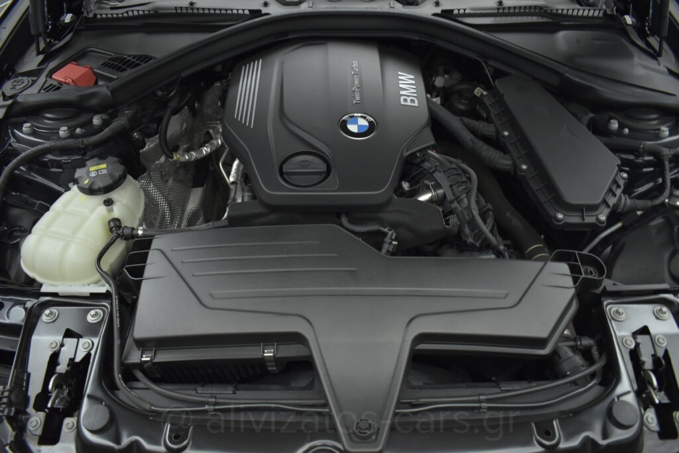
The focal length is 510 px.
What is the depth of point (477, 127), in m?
0.979
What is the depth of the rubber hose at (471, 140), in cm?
98.5
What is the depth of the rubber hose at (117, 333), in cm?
74.8
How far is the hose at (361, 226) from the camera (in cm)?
85.7
